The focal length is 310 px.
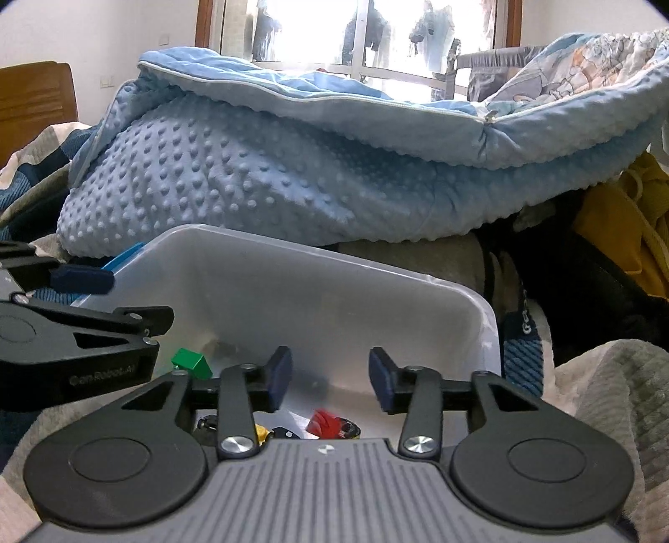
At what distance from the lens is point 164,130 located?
283mm

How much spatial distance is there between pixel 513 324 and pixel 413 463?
0.278 metres

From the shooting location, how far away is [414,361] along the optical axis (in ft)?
0.798

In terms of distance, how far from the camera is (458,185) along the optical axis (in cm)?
29.4

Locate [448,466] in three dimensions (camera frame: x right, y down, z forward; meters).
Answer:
(0.024, 0.038, 0.052)

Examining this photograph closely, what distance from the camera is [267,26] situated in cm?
192.9

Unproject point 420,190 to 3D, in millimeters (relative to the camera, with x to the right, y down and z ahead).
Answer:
(90, -89, 294)

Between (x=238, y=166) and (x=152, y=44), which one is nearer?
(x=238, y=166)

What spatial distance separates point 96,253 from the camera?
29.8 centimetres

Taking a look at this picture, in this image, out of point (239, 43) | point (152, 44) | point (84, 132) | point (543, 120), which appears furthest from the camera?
point (239, 43)

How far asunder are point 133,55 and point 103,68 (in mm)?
282

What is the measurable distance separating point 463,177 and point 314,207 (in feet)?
0.523

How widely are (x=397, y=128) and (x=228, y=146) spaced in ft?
0.546

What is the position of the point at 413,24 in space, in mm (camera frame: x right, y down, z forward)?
(673, -2070, 1822)

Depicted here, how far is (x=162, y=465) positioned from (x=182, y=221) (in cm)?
28.4

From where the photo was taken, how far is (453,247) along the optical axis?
1.062ft

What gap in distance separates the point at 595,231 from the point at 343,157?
0.299 meters

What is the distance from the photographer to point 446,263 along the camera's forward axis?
0.315 m

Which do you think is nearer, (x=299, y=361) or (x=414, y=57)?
(x=299, y=361)

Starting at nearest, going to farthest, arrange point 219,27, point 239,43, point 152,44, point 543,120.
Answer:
1. point 543,120
2. point 152,44
3. point 219,27
4. point 239,43

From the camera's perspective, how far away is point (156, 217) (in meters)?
0.285

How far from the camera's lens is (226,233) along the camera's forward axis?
248mm

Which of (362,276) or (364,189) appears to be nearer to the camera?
(362,276)
